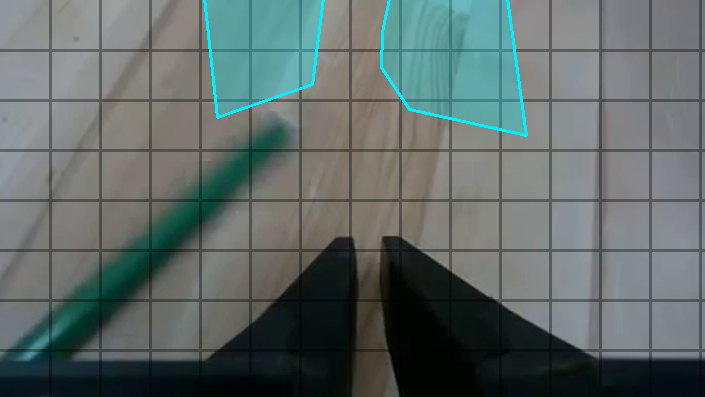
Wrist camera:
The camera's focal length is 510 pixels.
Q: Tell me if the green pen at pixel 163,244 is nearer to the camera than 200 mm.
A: yes
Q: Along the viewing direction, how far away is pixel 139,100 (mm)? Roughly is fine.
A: 102 mm or so.
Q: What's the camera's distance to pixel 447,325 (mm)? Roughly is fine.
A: Roughly 68 mm.
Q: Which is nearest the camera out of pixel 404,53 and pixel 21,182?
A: Pixel 21,182 is closest.
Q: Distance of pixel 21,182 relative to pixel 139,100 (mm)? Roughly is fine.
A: About 28 mm, straight-line.
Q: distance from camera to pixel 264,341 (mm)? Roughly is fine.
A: I'd say 63 mm.
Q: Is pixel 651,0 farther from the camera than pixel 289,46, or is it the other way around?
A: Farther: pixel 651,0
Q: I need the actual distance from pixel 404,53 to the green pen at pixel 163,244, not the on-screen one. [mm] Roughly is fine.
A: They're about 72 mm apart.
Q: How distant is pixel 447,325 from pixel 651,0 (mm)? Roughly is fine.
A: Close to 138 mm.
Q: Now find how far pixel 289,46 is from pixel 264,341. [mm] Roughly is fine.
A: They're about 75 mm apart.
